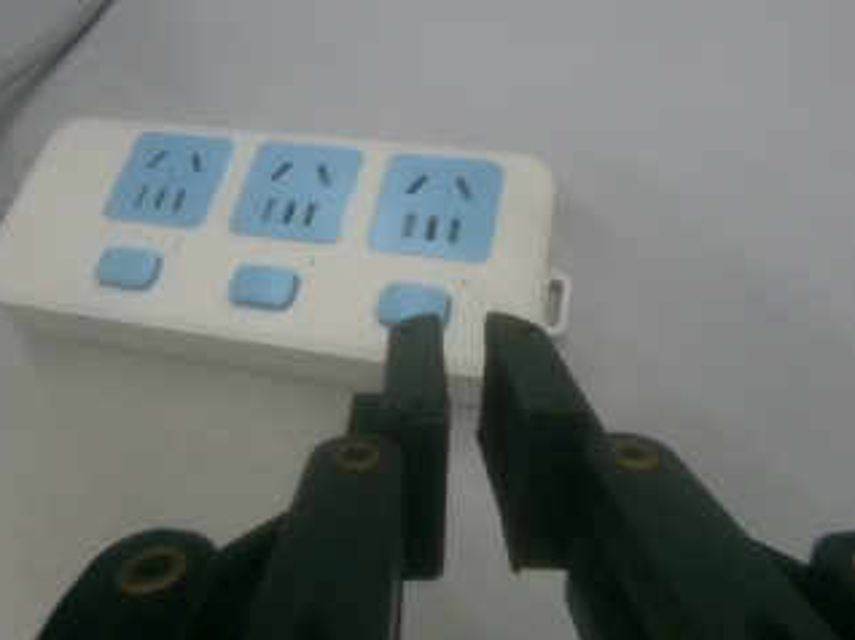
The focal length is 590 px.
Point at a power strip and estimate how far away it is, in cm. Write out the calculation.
Pixel: (232, 248)
Endpoints: (0, 229), (567, 286)
Apparent span = sqrt((567 - 0)^2 + (286 - 229)^2) = 570 px
Real span ≈ 17.5 cm
Distance = focal length * real span / apparent span = 590 * 17.5 / 570 = 18.1 cm
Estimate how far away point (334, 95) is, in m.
0.224
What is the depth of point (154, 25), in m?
0.251
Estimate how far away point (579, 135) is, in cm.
20.6
